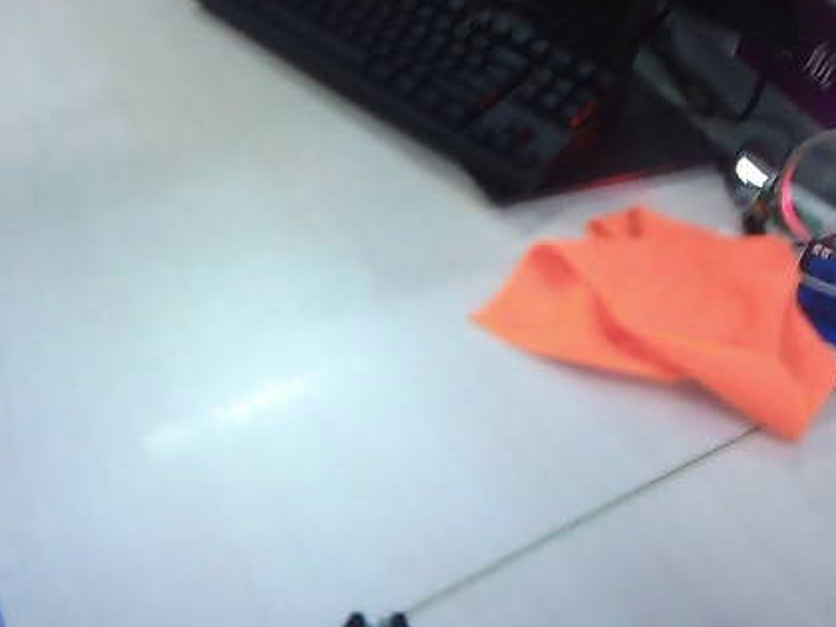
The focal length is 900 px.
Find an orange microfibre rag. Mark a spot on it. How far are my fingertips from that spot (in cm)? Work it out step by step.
Where the fingertips would meet: pixel (374, 626), depth ≈ 9.6 cm
Orange microfibre rag: pixel (657, 297), depth ≈ 58.4 cm
Ahead = object depth − fingertip depth = 58.4 − 9.6 = 48.8 cm
Right of the fingertips ≈ 13.7 cm
Down from the fingertips ≈ -2.2 cm
Distance = √(ahead² + right² + down²) = √(48.8² + 13.7² + (-2.2)²) = 50.7 cm
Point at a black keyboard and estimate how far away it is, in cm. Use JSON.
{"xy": [454, 68], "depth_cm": 70.7}
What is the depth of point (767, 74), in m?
0.693
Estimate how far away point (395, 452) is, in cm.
51.0
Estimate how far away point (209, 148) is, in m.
0.667
